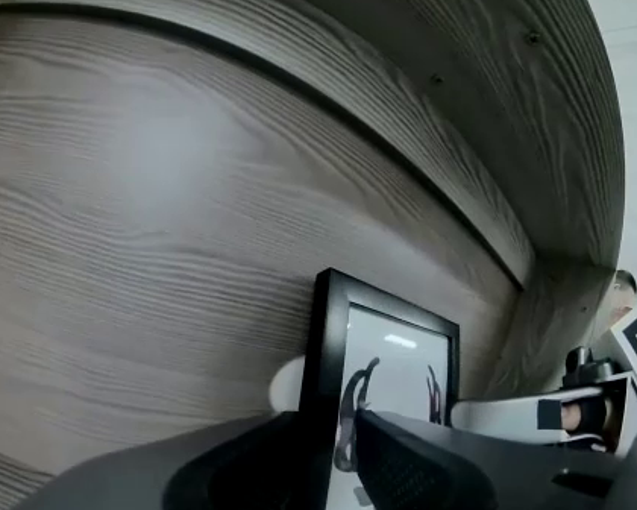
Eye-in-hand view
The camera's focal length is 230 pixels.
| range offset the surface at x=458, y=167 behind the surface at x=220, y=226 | 5 cm |
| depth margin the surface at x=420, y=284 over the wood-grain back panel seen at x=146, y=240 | 8 cm |
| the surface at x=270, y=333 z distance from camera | 12 cm |
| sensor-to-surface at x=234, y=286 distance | 11 cm |
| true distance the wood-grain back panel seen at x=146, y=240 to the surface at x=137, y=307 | 3 cm |
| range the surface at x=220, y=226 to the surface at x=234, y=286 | 3 cm |
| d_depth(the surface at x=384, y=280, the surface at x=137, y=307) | 6 cm |
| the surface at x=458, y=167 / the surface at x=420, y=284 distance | 10 cm |
